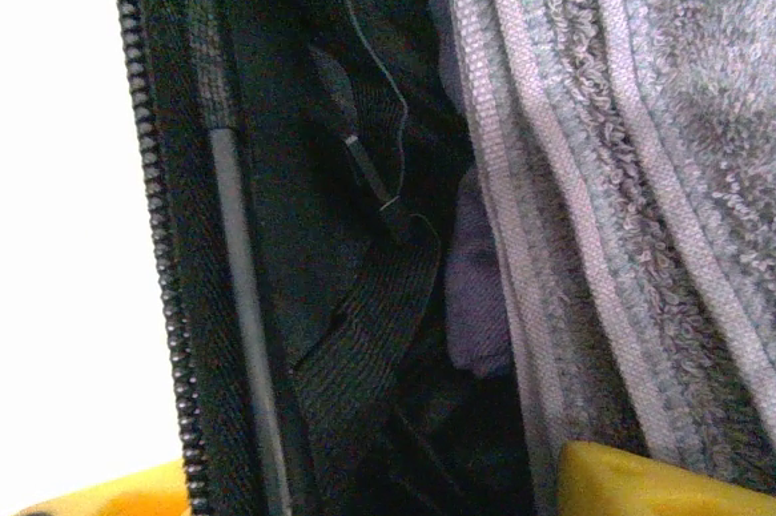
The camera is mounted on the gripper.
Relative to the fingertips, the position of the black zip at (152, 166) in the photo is higher.
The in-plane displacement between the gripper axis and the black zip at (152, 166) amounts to 3.2 cm to the left and 5.7 cm up.
